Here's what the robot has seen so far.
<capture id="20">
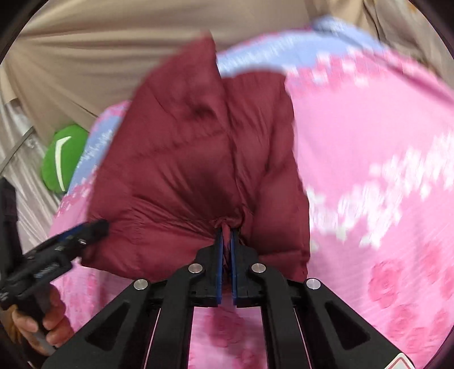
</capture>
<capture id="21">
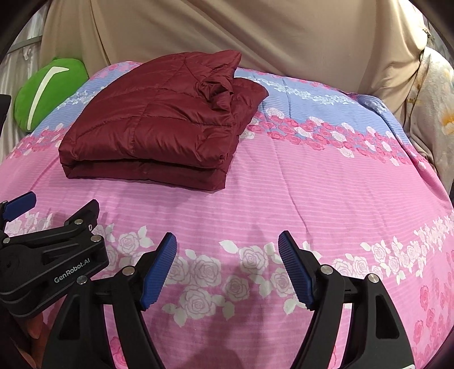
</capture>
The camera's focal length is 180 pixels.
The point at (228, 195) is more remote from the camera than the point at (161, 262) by 7.6 cm.
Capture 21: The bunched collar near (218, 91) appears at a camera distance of 17.8 cm.
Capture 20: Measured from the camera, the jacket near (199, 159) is 13.5 cm away.
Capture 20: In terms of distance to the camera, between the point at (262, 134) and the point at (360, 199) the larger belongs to the point at (262, 134).
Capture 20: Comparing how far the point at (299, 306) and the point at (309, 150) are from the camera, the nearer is the point at (299, 306).
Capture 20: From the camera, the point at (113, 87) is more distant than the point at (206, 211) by 37.6 cm.
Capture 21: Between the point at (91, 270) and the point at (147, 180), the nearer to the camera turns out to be the point at (91, 270).
